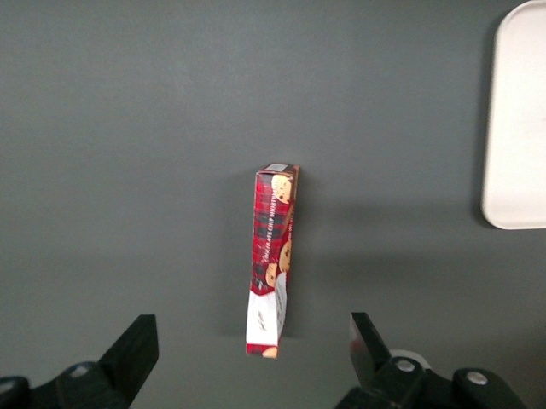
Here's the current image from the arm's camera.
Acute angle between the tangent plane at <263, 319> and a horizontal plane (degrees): 3
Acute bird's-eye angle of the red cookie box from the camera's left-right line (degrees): 86
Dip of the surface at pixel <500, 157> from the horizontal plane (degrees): 0
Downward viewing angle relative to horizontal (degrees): 76
